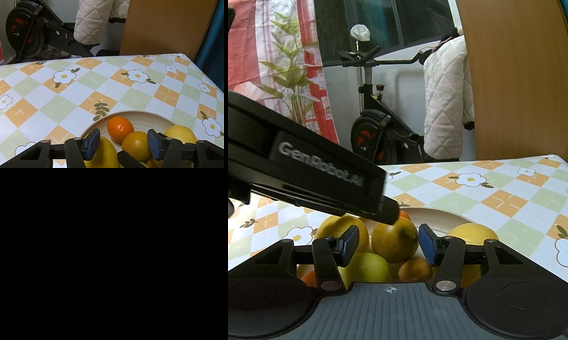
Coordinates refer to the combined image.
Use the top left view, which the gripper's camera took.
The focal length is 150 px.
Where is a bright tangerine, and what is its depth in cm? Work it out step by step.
Position in the image: (120, 126)
Edges: (110, 136), (127, 119)
Span in the image = sqrt((127 - 110)**2 + (136 - 119)**2) = 24 px
Actual span ~ 3.5 cm
Depth = focal length * actual span / span in the image = 150 * 3.5 / 24 = 21.9 cm
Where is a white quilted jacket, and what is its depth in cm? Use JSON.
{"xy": [100, 2], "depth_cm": 57.2}
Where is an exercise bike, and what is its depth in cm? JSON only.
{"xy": [26, 30], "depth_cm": 87.9}
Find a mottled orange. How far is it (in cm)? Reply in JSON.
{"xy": [136, 145], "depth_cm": 17.3}
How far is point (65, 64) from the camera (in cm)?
36.5
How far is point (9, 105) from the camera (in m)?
0.239
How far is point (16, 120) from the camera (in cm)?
22.0
